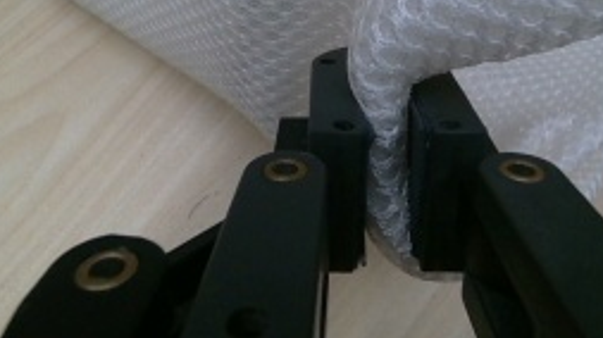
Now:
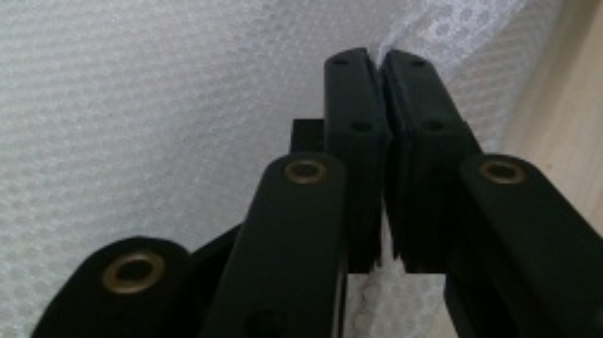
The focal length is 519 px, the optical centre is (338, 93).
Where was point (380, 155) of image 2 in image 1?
on the gripper
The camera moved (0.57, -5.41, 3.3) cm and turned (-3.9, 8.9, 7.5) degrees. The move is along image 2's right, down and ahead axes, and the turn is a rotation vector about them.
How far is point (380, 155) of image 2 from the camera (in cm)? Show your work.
Match in image 1: it moves with the camera, so can't triangulate
Estimated depth ~ 8.3 cm
